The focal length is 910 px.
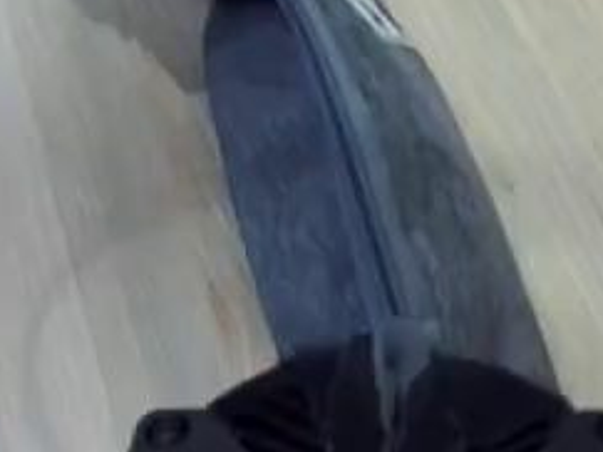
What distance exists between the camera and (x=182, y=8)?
1.314 ft

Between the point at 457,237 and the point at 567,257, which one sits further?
the point at 567,257

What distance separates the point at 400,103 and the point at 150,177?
130mm

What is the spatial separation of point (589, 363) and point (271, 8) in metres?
0.162

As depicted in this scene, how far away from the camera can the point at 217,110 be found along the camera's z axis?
1.076ft

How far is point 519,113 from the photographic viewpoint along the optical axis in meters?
0.353

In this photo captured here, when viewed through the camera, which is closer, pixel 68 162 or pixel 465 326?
pixel 465 326

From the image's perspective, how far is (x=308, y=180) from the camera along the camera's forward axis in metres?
0.273

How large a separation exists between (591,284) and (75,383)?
0.627 feet

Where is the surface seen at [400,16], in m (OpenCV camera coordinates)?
(0.042, -0.086, 0.381)

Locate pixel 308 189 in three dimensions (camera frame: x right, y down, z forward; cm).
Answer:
(0.3, -1.0, 27.3)

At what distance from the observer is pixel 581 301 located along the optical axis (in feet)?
1.040

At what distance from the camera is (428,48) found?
1.222ft

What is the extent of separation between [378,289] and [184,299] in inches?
4.87

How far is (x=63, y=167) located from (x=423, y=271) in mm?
188

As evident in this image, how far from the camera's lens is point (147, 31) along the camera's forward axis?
1.307 feet

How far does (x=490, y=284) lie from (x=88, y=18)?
0.230 m

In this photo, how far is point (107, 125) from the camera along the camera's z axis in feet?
1.252

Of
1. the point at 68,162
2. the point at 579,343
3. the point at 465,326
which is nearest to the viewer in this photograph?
the point at 465,326

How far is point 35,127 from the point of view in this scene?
15.23 inches

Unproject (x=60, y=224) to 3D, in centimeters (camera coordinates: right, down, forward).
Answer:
(-9.3, 0.0, 36.6)

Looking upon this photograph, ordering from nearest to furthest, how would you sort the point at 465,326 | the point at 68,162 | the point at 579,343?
the point at 465,326 → the point at 579,343 → the point at 68,162

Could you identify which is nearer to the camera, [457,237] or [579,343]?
[457,237]
